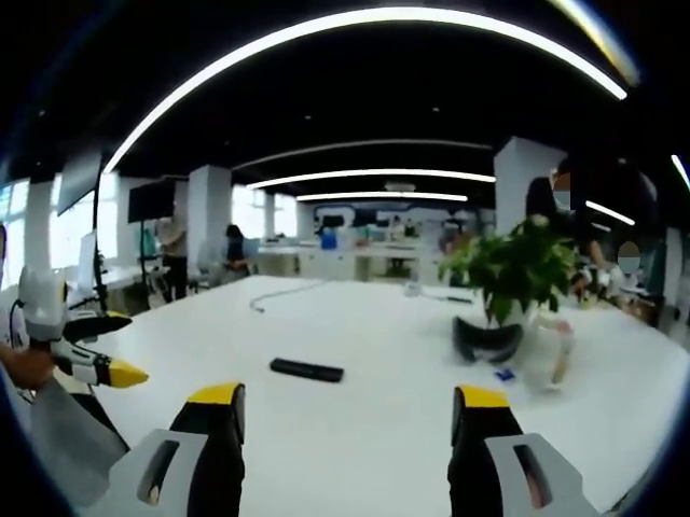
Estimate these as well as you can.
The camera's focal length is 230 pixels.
### I'd like the distance from the camera to the potted green plant seen at (518, 282). (in inches) Just the number.
15.6

### Is the remote seen at (306, 371) more than 30 inches from where the picture was taken?
Nope.

### How far away from the viewer does pixel (433, 344) sit, in inches? Just the number.
21.1

### From the camera's point of view, is pixel (529, 274) more than 10 inches away?
Yep.

### what depth is pixel (279, 379) at
(in inches) Just the number.
15.7

### Please tell me the depth of pixel (319, 193) as seen from the camera. (in inches) Just the number.
203.3

